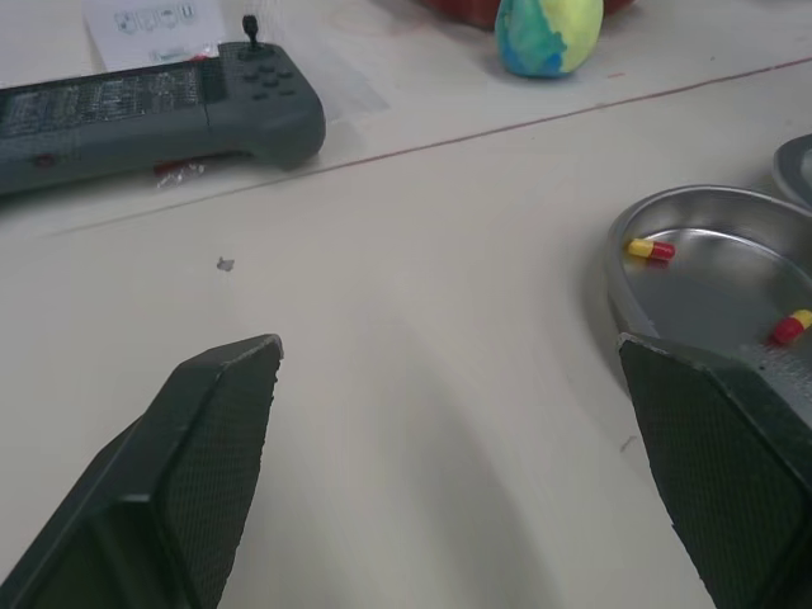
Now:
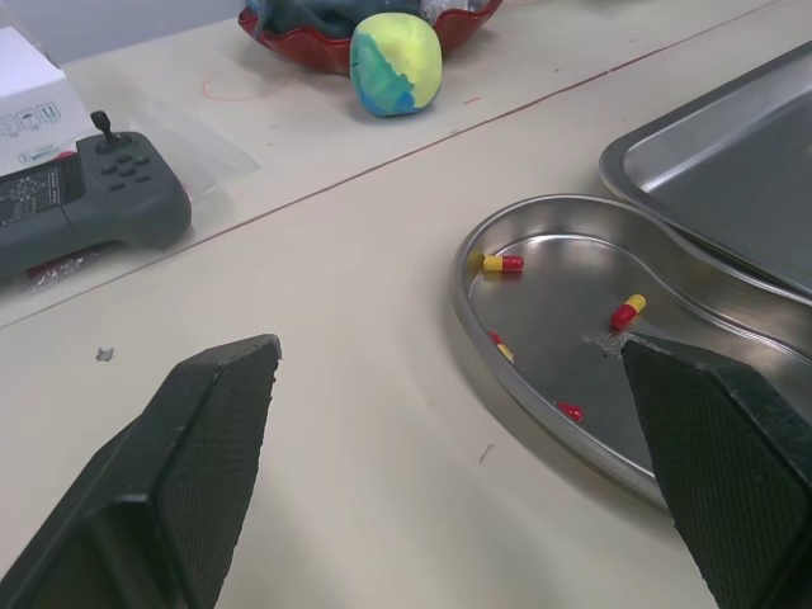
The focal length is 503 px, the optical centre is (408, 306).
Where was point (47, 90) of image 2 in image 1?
out of view
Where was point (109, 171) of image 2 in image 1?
[252, 79]
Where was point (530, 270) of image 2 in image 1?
[679, 264]
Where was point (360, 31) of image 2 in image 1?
out of view
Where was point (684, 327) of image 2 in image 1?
out of view
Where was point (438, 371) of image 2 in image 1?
[580, 348]
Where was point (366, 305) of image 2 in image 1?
[502, 265]
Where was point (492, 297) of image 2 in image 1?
[639, 283]
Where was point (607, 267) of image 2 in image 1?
[766, 276]
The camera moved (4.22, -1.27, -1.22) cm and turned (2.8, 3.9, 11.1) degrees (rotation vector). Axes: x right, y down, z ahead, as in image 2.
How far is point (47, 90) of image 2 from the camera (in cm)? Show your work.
Match in image 1: out of view, so can't triangulate
Depth by eye ≈ 32.3 cm
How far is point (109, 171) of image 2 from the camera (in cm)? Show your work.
Match in image 1: (252, 79)
Lens distortion: small
Without the rotation = (252, 79) rotated by (-2.8, -3.9, -11.1) degrees = (178, 140)
Disparity in x = 178 - 109 = 69 px
Pixels from centre = 178 - 408 = -230 px
Depth = (focal length * move right - pixels from centre * move ahead) / disparity = (503 * 4.22 - (-230) * (-1.22)) / 69 = (2122.66 - 280.6) / 69 = 1842.06 / 69 = 26.7 cm
